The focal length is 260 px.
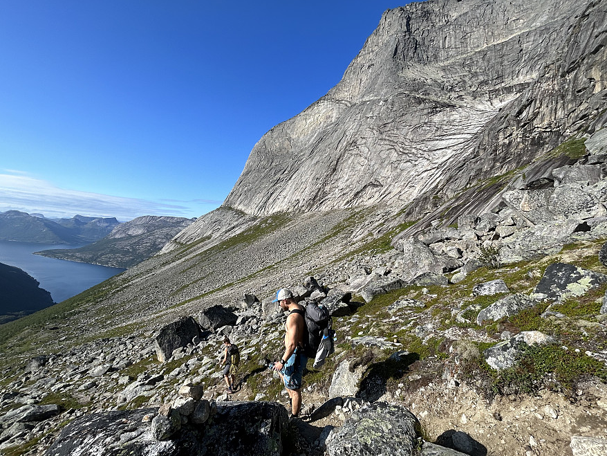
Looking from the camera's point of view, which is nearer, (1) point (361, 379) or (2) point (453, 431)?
(2) point (453, 431)

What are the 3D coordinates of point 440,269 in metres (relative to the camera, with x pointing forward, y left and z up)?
(15.60, -8.10, -2.42)

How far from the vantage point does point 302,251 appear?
51.0m

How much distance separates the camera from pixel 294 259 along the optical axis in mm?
47179

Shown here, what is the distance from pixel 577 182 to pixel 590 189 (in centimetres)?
172

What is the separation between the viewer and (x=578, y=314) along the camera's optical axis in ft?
21.3

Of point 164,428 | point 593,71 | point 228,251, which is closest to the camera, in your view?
point 164,428

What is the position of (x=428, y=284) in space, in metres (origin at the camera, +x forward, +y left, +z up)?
(13.61, -6.42, -2.89)

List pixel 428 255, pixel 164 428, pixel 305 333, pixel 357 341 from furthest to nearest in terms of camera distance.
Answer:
pixel 428 255, pixel 357 341, pixel 305 333, pixel 164 428

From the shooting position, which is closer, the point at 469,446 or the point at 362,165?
the point at 469,446

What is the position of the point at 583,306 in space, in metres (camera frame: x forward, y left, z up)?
(6.74, -7.08, -1.97)

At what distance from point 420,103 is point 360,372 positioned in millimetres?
74432

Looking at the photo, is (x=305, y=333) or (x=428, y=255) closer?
(x=305, y=333)

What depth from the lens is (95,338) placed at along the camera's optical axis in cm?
3936

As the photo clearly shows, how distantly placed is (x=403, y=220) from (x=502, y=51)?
6888cm

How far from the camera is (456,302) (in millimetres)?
10075

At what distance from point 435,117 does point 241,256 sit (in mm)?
57116

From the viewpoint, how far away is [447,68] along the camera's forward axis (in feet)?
254

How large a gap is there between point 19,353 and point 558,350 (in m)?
64.6

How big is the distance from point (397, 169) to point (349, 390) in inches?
2380

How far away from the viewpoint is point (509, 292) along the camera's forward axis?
30.1 ft

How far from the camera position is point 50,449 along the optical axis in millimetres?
4791

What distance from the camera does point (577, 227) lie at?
39.9 ft
